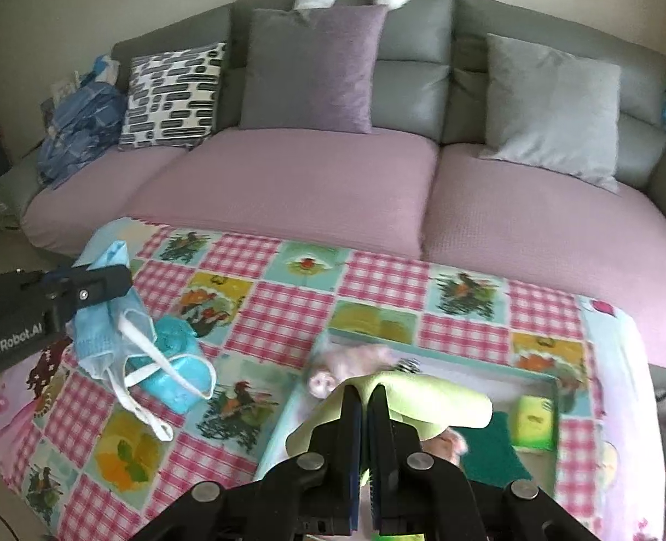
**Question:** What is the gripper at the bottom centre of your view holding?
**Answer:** It is holding a pale green cloth.

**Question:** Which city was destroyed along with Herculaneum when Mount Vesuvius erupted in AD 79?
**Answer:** Pompeii was destroyed along with Herculaneum.

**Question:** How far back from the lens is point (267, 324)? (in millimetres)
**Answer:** About 445 mm

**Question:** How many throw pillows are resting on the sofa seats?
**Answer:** Three pillows.

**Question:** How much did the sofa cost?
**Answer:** Can't tell from the photo.

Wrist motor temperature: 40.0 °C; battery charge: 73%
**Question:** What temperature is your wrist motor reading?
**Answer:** 40.0 °C

